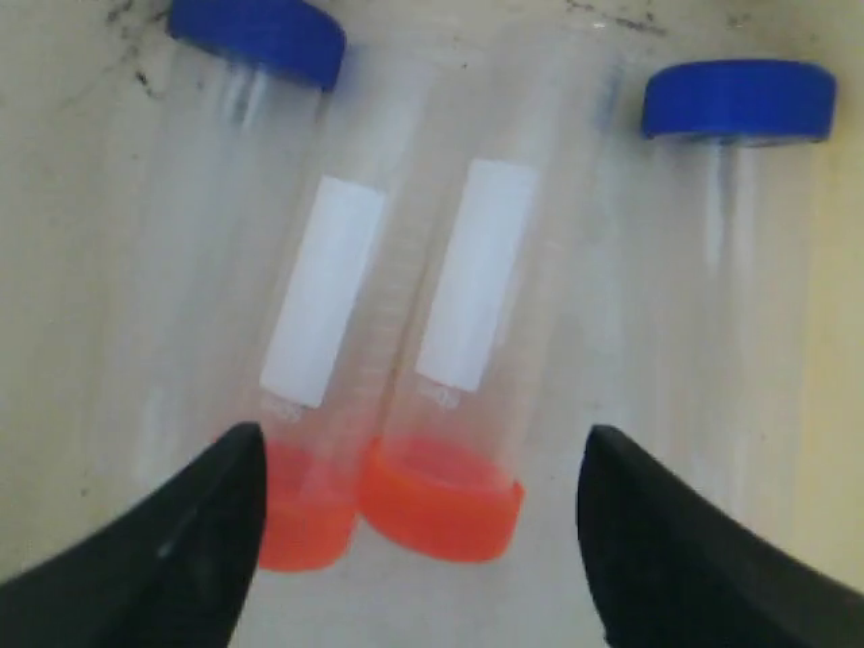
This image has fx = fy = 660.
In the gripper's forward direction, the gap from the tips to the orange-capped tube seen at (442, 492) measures 0.011 meters.
